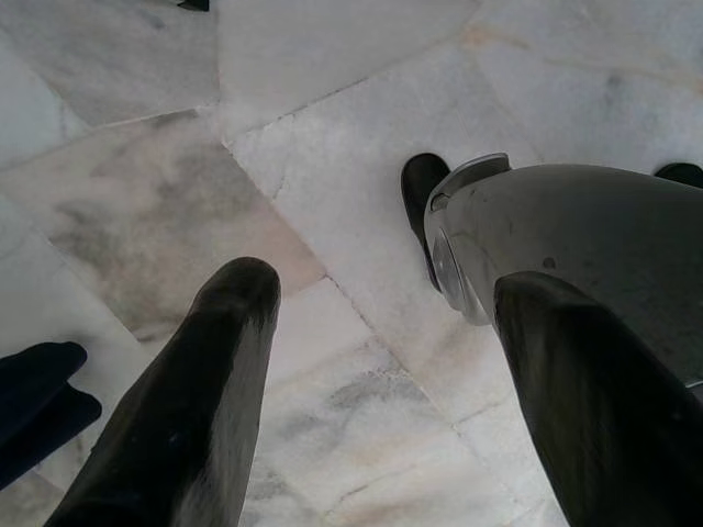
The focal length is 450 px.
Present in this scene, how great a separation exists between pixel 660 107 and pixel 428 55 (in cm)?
30.2

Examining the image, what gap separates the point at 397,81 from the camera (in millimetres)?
573

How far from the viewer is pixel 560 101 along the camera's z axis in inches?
22.35

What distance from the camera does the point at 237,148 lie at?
60.4cm

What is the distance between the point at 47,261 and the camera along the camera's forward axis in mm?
665

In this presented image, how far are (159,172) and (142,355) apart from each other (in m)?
0.283

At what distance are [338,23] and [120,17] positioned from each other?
287 mm

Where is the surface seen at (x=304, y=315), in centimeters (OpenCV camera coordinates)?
(-7.3, 7.7, 65.2)

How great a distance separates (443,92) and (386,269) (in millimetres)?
246

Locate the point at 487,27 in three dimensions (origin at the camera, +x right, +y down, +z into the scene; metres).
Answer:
(0.166, -0.295, 0.553)

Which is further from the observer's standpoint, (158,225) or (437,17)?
(158,225)

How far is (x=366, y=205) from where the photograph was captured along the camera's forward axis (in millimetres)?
610

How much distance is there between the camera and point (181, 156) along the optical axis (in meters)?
0.612

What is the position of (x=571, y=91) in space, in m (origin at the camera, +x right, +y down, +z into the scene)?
(0.277, -0.219, 0.564)

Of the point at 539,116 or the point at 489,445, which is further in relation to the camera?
the point at 489,445

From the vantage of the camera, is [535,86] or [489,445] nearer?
[535,86]

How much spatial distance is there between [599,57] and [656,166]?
0.523 ft

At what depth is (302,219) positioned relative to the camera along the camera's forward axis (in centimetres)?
62.0

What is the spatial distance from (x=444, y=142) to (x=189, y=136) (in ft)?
1.129

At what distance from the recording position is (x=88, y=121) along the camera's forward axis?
61.1 centimetres

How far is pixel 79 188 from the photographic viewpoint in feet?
2.079
